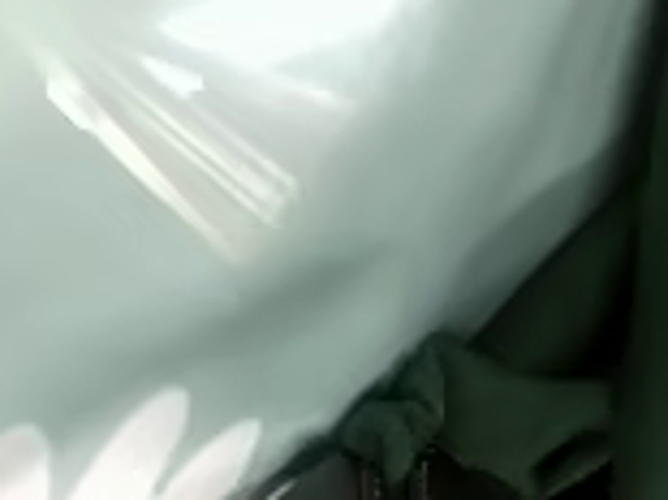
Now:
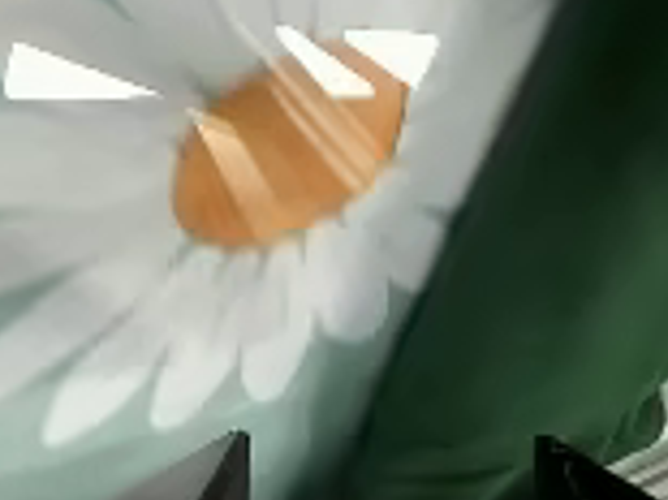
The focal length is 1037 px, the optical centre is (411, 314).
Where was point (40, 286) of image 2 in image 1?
out of view
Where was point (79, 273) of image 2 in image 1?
out of view
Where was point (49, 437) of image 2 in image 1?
out of view
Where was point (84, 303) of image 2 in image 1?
out of view
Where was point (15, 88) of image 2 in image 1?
out of view
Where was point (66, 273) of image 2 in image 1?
out of view
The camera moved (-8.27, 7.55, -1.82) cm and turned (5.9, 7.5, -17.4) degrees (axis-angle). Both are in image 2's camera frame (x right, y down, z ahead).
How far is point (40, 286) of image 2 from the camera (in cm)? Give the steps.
Match in image 1: out of view, so can't triangulate
Depth ~ 15.0 cm
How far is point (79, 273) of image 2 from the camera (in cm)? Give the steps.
Match in image 1: out of view, so can't triangulate
Depth ~ 15.3 cm
